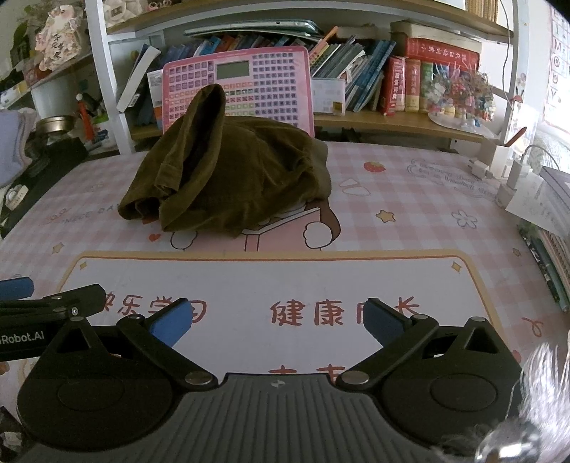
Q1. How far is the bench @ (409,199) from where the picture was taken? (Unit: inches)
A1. approx. 13.4 inches

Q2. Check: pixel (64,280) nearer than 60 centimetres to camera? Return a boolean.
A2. true

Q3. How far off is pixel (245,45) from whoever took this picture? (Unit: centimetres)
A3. approx. 46.2 centimetres

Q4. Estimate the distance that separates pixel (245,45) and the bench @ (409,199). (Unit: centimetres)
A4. approx. 45.5 centimetres

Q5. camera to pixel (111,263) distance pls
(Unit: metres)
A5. approx. 0.284 metres

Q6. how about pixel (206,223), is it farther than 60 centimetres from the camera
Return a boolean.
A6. false

